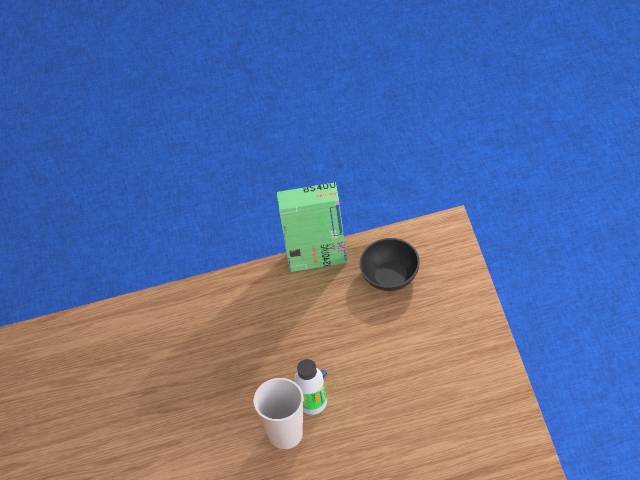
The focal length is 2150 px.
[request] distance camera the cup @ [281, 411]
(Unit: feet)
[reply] 11.0
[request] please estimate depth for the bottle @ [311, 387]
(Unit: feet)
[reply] 10.9
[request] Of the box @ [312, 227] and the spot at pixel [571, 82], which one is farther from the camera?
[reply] spot at pixel [571, 82]
